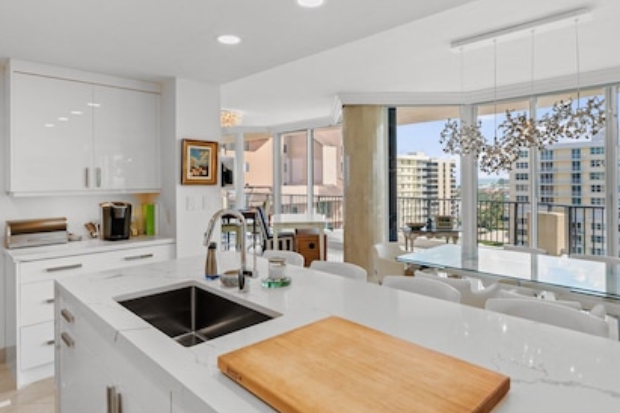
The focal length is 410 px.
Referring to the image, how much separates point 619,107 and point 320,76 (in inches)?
128

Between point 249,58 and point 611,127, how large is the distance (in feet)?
12.7

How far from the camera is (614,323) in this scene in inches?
97.6

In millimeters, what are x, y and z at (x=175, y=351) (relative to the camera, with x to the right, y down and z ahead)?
(-380, 409, 1215)

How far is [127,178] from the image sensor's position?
3.54 meters

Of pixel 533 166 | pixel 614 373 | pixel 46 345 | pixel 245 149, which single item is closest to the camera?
pixel 614 373

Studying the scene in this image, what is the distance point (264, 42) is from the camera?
2.54m

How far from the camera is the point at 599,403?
2.95 feet

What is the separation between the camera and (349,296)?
175 centimetres

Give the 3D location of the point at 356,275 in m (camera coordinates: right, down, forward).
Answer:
(0.27, 0.38, 2.32)

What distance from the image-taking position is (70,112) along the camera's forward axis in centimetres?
319

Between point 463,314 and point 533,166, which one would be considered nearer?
point 463,314

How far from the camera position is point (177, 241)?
11.7 feet

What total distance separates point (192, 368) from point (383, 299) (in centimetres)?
85

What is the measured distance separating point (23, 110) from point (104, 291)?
1.94 meters

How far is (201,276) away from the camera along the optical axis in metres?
2.07

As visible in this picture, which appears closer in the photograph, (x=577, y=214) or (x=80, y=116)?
(x=80, y=116)

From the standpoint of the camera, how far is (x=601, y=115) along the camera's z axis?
2938 mm

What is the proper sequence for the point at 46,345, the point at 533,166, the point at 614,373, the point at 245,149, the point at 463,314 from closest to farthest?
the point at 614,373 < the point at 463,314 < the point at 46,345 < the point at 533,166 < the point at 245,149

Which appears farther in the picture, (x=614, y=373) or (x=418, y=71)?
(x=418, y=71)

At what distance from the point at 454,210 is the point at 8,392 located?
4.94 meters

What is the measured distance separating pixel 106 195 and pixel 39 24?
170 cm

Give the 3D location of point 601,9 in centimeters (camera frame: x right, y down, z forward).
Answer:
(190, -129, 246)
